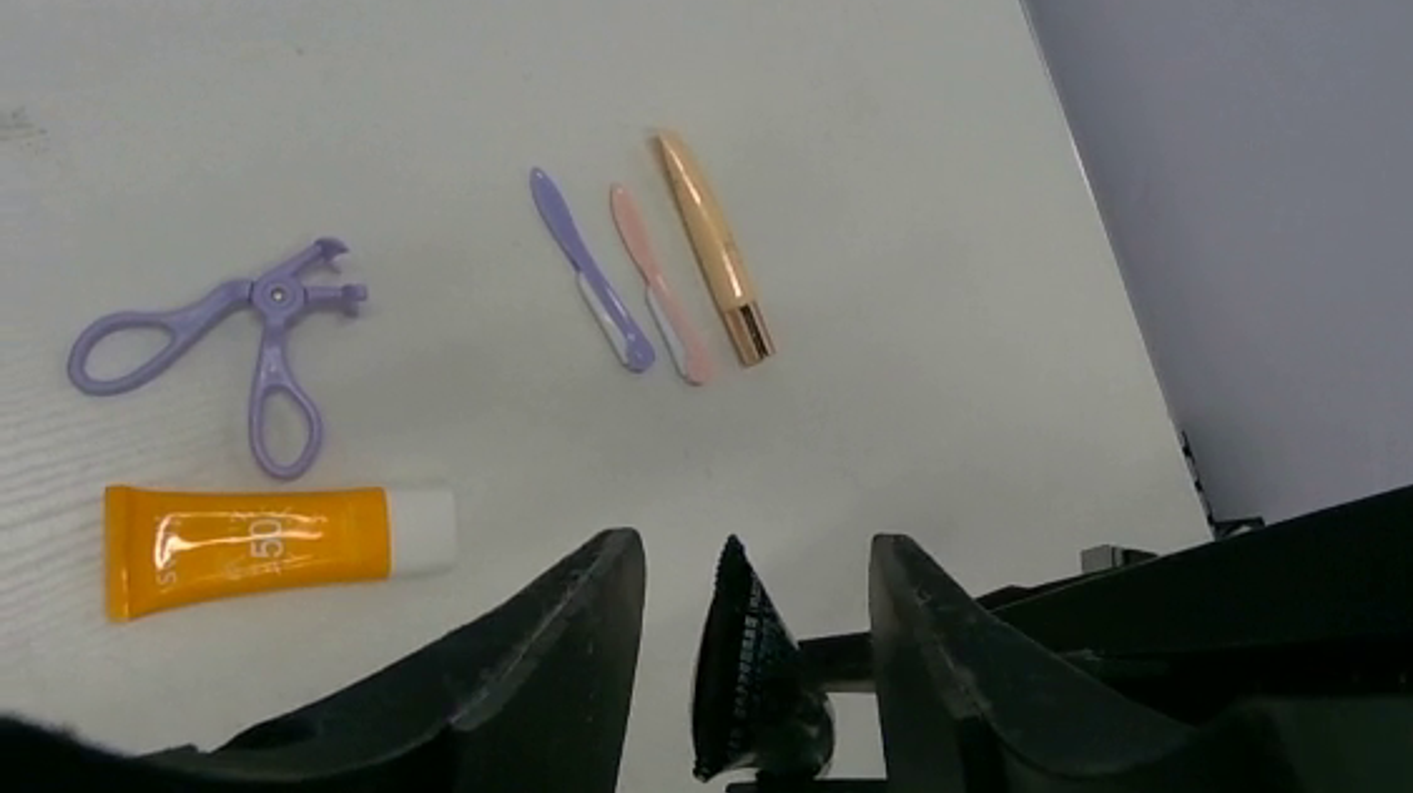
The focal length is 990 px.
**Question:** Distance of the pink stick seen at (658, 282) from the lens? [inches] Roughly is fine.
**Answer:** 19 inches

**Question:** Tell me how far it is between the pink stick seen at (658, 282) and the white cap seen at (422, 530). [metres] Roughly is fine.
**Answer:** 0.17 metres

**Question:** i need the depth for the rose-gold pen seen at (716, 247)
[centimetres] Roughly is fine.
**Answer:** 49 centimetres

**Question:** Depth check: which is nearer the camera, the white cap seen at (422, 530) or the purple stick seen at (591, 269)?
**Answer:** the white cap

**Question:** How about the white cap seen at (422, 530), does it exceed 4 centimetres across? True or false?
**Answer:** false

